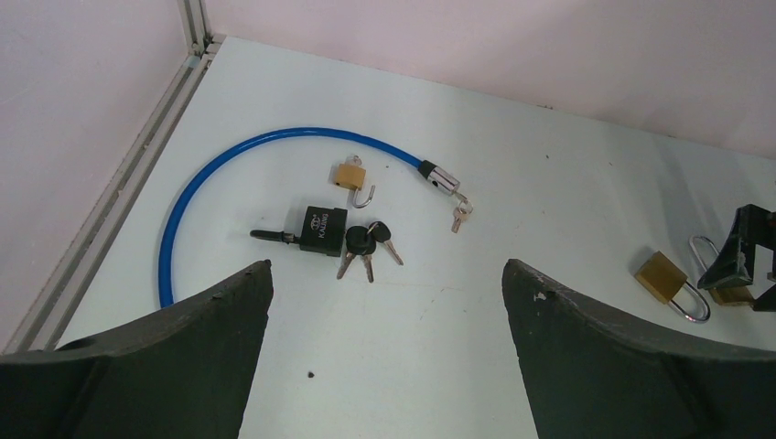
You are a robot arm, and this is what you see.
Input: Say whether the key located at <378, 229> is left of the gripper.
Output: yes
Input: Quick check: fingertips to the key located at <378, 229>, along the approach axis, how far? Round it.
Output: roughly 9 inches
